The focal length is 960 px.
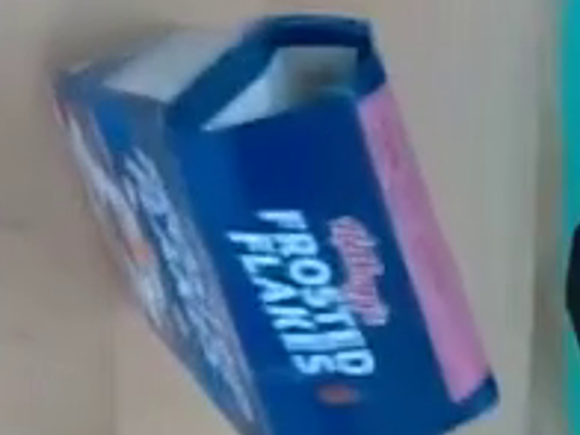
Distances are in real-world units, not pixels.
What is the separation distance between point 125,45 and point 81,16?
0.015 meters

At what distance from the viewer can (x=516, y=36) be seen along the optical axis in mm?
310

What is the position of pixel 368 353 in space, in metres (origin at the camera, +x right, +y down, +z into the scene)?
(0.012, 0.021, 0.160)

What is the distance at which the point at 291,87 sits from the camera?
150 mm

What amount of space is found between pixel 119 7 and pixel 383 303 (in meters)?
0.138

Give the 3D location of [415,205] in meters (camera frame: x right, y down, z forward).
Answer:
(0.020, -0.002, 0.161)

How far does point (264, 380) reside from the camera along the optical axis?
16.1 cm

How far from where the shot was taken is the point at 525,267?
0.328 metres

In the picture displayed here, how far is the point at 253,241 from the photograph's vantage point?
0.151m

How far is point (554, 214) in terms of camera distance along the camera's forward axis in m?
0.329

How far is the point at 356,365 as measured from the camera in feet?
0.525

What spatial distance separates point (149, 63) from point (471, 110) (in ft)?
0.473

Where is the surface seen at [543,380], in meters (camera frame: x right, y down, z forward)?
(0.083, 0.053, 0.340)

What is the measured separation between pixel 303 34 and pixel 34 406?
0.160 meters

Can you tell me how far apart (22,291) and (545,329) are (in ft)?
0.573

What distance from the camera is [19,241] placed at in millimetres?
260

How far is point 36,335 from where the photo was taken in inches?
10.52
